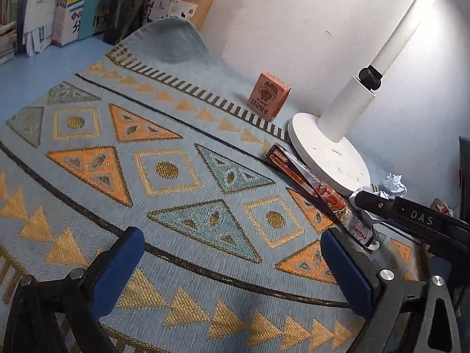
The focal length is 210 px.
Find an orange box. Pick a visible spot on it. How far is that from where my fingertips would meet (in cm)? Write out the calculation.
Where the fingertips would meet: at (230, 222), depth ≈ 13.1 cm
Orange box: at (268, 99), depth ≈ 26.8 cm
Ahead = object depth - fingertip depth = 26.8 - 13.1 = 13.7 cm
Right of the fingertips ≈ 5.0 cm
Down from the fingertips ≈ -12.5 cm
Straight-line distance = sqrt(ahead^2 + right^2 + down^2) = sqrt(13.7^2 + 5.0^2 + (-12.5)^2) = 19.2 cm
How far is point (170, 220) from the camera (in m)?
0.14
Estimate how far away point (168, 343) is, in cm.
8.5
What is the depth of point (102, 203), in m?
0.12
